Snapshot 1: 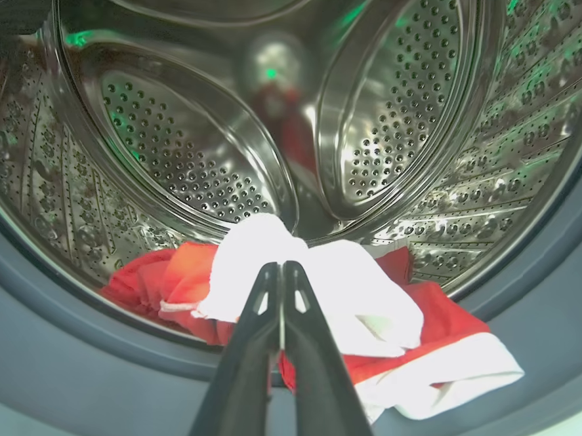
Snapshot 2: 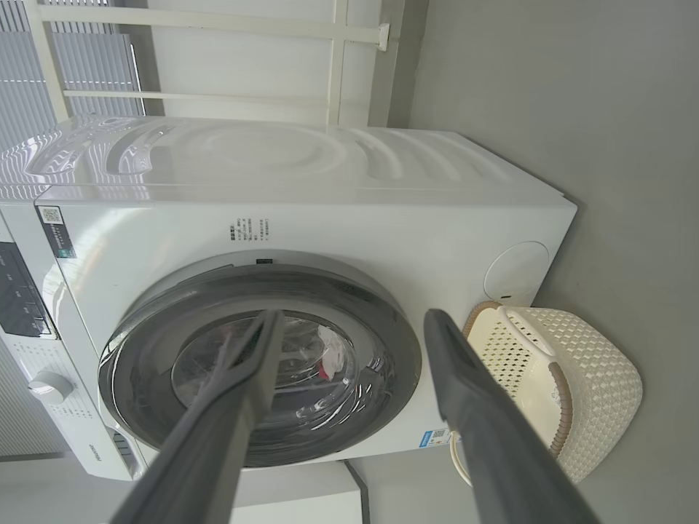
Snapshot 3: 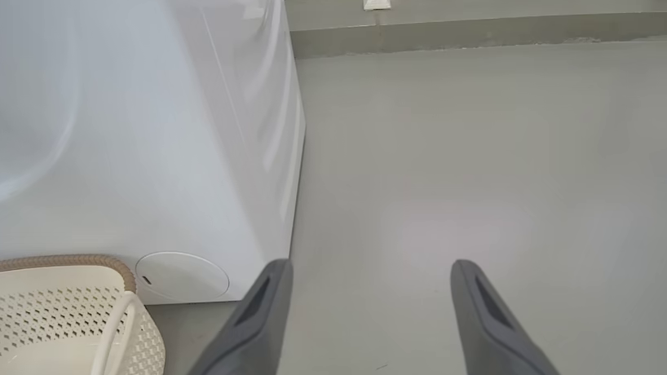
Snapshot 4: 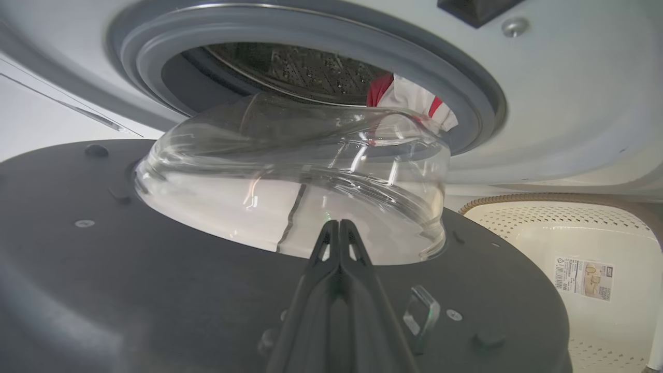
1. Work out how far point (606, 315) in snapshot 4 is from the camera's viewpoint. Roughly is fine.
Somewhere near 34 centimeters.
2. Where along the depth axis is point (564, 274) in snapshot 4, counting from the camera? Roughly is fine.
41 centimeters, roughly.
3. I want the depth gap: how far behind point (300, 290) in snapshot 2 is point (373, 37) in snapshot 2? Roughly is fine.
Something like 53 centimeters.
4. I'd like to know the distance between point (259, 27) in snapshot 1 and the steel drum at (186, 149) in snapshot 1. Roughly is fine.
Roughly 16 centimeters in a straight line.
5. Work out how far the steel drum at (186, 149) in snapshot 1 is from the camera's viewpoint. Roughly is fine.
It's about 38 centimeters away.
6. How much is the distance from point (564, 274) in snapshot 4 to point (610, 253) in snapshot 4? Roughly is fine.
Somewhere around 8 centimeters.
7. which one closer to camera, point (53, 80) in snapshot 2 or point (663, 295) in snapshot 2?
Point (663, 295) in snapshot 2 sits closer.
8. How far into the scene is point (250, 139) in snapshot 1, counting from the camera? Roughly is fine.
I'd estimate 39 centimeters.
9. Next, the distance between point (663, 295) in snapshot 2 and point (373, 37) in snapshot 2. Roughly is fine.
Looks like 89 centimeters.
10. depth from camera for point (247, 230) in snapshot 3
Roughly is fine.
Roughly 39 centimeters from the viewpoint.
